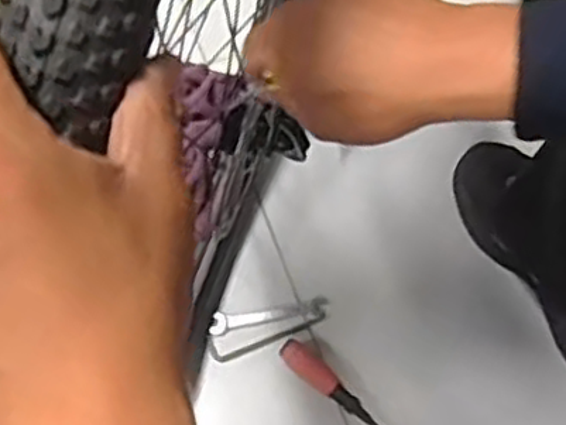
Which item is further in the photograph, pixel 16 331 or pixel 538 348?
pixel 538 348

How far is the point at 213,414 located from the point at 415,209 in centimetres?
30.0

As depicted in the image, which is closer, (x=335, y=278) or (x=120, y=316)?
(x=120, y=316)

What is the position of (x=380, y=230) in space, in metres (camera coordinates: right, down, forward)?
(0.104, 0.020, 0.945)

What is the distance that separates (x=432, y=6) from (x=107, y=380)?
0.905 ft

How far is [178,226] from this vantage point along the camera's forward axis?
0.279 m

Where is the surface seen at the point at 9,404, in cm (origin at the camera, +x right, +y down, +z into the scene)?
(-7.8, 5.4, 25.3)

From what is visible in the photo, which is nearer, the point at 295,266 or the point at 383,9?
the point at 383,9

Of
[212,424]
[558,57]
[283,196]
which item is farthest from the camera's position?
[283,196]

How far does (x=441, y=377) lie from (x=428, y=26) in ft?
1.768

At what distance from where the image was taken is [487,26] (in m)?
0.423

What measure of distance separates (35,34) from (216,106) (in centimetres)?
30.5

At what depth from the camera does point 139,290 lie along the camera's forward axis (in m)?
0.257

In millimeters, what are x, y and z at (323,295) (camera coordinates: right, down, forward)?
(43, 87, 921)

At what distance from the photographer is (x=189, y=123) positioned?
22.83 inches

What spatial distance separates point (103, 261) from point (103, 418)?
4.3 cm

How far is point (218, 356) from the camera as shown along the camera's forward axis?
0.894 meters

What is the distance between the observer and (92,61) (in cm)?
28.6

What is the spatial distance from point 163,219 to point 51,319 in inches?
1.87

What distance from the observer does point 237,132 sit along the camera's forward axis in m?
0.606

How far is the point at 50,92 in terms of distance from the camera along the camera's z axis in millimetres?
282

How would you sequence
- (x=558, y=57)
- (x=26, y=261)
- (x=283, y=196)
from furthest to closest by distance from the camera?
(x=283, y=196) > (x=558, y=57) > (x=26, y=261)

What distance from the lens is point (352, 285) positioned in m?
0.929
